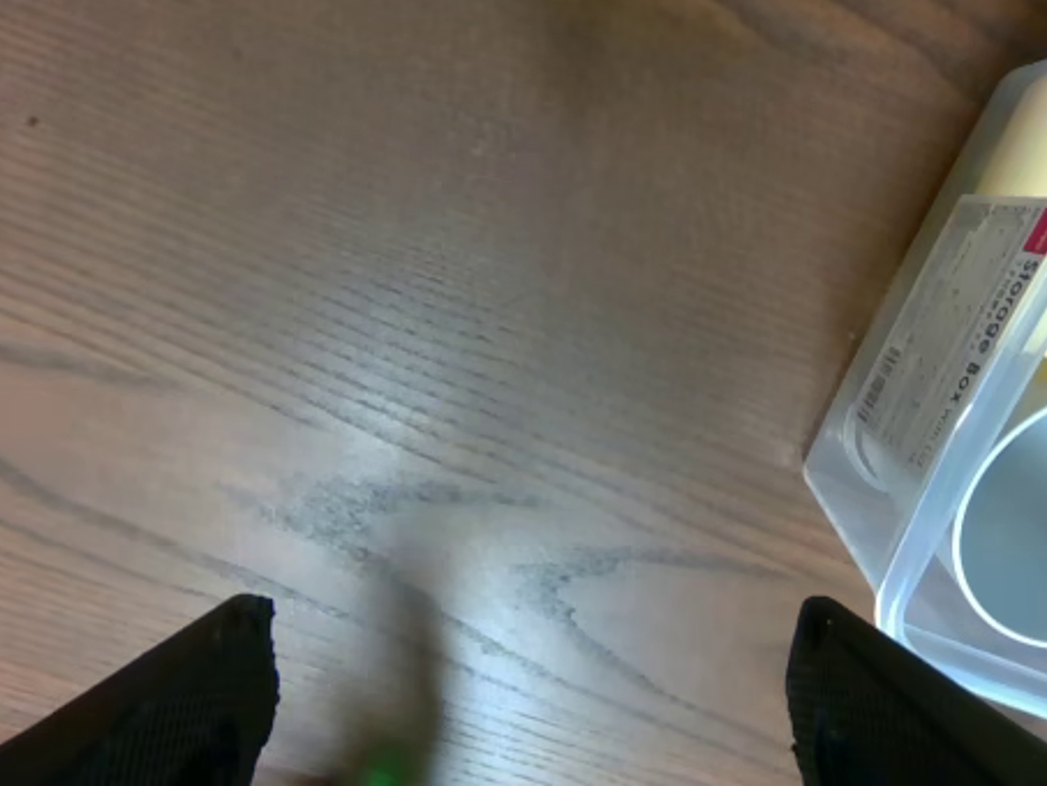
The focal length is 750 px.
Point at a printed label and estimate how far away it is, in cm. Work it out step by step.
Position in the image: (1001, 232)
Opposite edges: (885, 445), (1018, 199)
Size in pixels = √((1018 − 885)² + (445 − 199)²) = 280 px
Actual size ≈ 7.8 cm
Distance = focal length × actual size ÷ size in pixels = 750 × 7.8 ÷ 280 = 20.9 cm
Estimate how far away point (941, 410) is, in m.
0.203
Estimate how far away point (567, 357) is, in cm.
27.7
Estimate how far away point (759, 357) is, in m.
0.277
